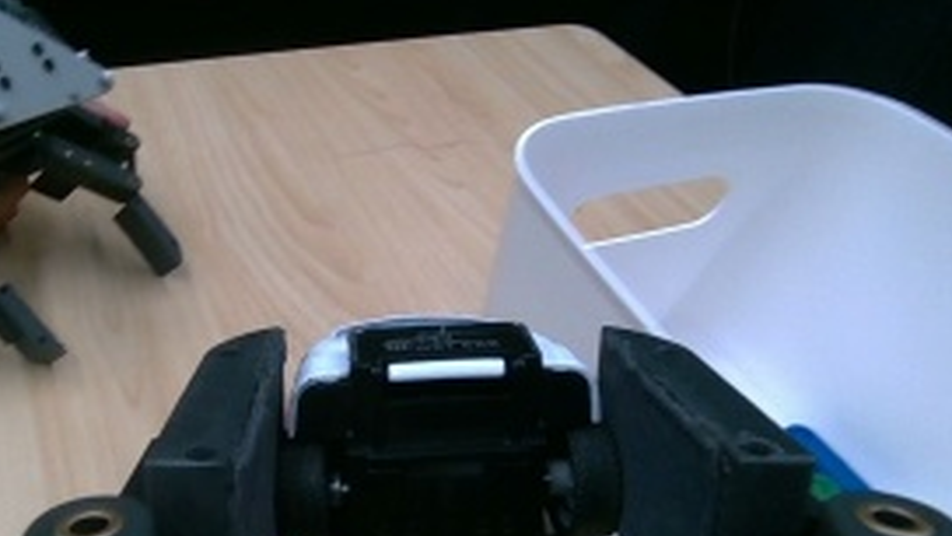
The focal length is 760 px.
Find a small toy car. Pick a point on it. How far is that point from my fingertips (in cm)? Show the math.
Where the fingertips would meet: at (436, 378), depth ≈ 11.2 cm
Small toy car: at (432, 527), depth ≈ 9.3 cm
Forward = object depth − fingertip depth = 9.3 − 11.2 = -1.9 cm
Right of the fingertips ≈ -0.2 cm
Down from the fingertips ≈ 1.7 cm
Total distance = √(forward² + right² + down²) = √((-1.9)² + (-0.2)² + 1.7²) = 2.6 cm
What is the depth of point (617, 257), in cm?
32.2
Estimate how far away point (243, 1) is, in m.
1.262
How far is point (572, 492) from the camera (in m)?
0.092
